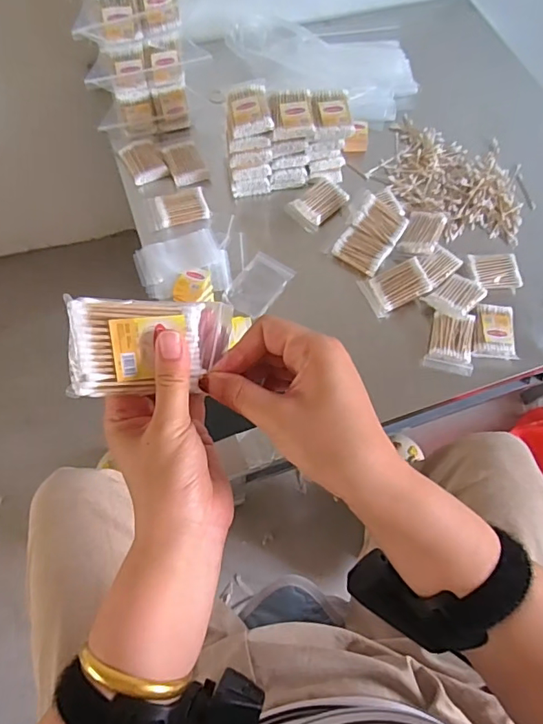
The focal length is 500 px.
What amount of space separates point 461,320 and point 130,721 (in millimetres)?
577

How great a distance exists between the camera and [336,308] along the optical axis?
708 millimetres

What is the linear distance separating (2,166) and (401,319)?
36.99 inches

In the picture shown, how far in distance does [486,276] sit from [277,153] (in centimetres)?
34.7

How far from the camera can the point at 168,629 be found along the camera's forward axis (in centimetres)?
26.6

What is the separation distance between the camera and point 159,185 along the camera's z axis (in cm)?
78.7

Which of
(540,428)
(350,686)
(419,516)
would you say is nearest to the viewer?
(419,516)

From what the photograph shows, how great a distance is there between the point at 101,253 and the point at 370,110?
71.4cm

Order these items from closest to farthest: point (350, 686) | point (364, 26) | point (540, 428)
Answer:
1. point (350, 686)
2. point (364, 26)
3. point (540, 428)

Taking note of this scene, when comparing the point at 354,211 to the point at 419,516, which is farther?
the point at 354,211

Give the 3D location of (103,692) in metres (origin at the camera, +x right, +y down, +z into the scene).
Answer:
(-0.086, 0.168, 0.253)

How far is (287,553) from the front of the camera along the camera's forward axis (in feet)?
3.200

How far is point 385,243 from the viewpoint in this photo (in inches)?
28.24

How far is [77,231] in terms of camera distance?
4.062 feet

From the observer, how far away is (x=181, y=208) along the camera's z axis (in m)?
0.739

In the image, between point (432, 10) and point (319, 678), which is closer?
point (319, 678)

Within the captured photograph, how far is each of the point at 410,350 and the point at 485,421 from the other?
590 mm

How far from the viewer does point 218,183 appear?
0.807 m

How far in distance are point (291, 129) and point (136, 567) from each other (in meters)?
0.598

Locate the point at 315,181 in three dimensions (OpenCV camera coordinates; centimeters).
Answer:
(6.8, -27.8, 76.7)

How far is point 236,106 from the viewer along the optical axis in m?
0.680

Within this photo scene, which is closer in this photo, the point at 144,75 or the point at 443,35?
the point at 144,75

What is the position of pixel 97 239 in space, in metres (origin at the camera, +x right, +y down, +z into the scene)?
(-0.436, -0.307, 1.242)
